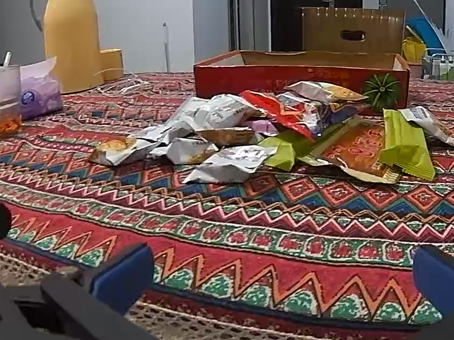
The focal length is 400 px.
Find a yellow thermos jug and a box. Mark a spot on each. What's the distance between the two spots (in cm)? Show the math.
Yellow thermos jug: pixel (70, 29), depth ≈ 78.1 cm
Box: pixel (240, 70), depth ≈ 59.3 cm
Gap in the image plane ≈ 44.9 cm
Depth gap = 78.1 - 59.3 = 18.8 cm
Total distance = √(gap in the image plane² + depth gap²) = √(44.9² + 18.8²) = 48.7 cm
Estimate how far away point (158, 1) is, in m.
2.968
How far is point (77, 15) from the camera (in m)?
0.782
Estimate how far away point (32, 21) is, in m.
3.279
